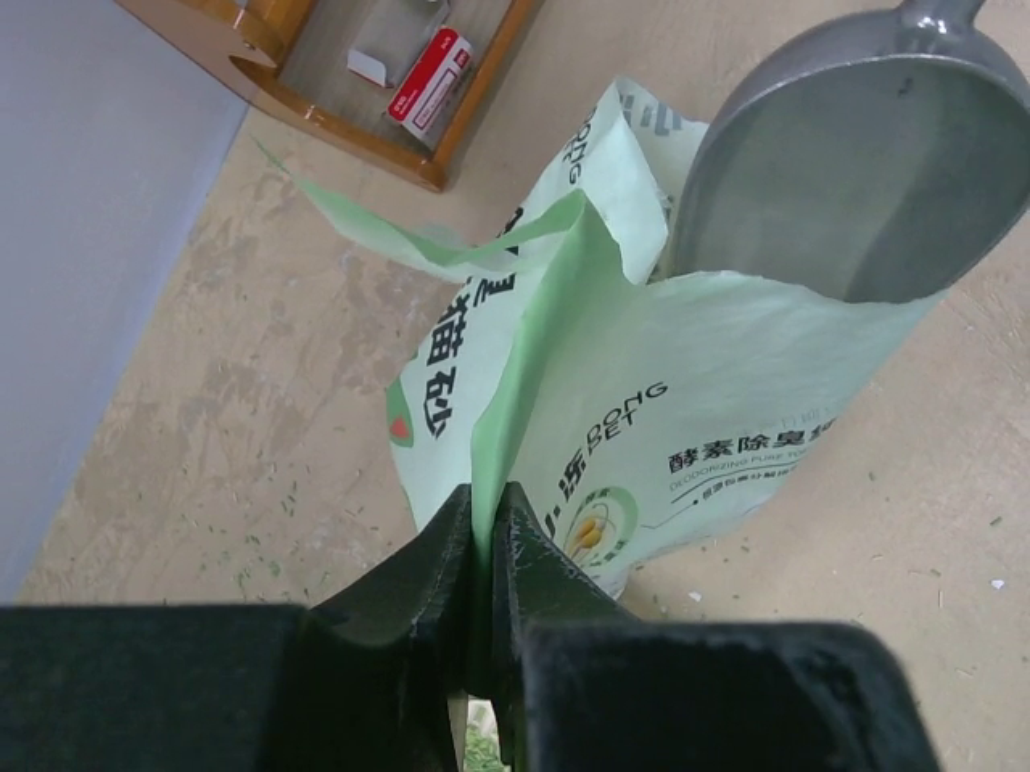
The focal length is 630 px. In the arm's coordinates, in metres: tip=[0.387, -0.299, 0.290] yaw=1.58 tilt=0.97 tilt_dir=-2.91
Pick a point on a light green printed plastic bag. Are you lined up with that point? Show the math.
Light green printed plastic bag: at (649, 410)
Spot straight below the gripper: (629, 470)
Offset right in the image ≈ 0.032 m
Offset up in the image ≈ 0.024 m
Image right, in the arm's axes = (cos(yaw), sin(yaw)) = (cos(1.58), sin(1.58)) = (-0.009, 1.000)
Image up, in the arm's axes = (-sin(yaw), cos(yaw)) = (-1.000, -0.009)
Move = offset right × image right + offset up × image up = 0.032 × (-0.009, 1.000) + 0.024 × (-1.000, -0.009) = (-0.024, 0.032) m
Goal = tip + move = (0.387, -0.299) + (-0.024, 0.032) = (0.363, -0.267) m
Distance to move = √((-0.024)² + 0.032²) = 0.040 m
Lined up (within 0.02 m)? 0.040 ≥ 0.02, so no
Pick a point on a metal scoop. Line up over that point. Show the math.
Metal scoop: at (860, 169)
Spot straight below the gripper: (629, 470)
Offset right in the image ≈ 0.087 m
Offset up in the image ≈ 0.077 m
Image right, in the arm's axes = (cos(yaw), sin(yaw)) = (cos(1.58), sin(1.58)) = (-0.009, 1.000)
Image up, in the arm's axes = (-sin(yaw), cos(yaw)) = (-1.000, -0.009)
Move = offset right × image right + offset up × image up = 0.087 × (-0.009, 1.000) + 0.077 × (-1.000, -0.009) = (-0.078, 0.086) m
Goal = tip + move = (0.387, -0.299) + (-0.078, 0.086) = (0.309, -0.213) m
Distance to move = √((-0.078)² + 0.086²) = 0.116 m
Lined up before moving (within 0.02 m)? 0.116 ≥ 0.02, so no
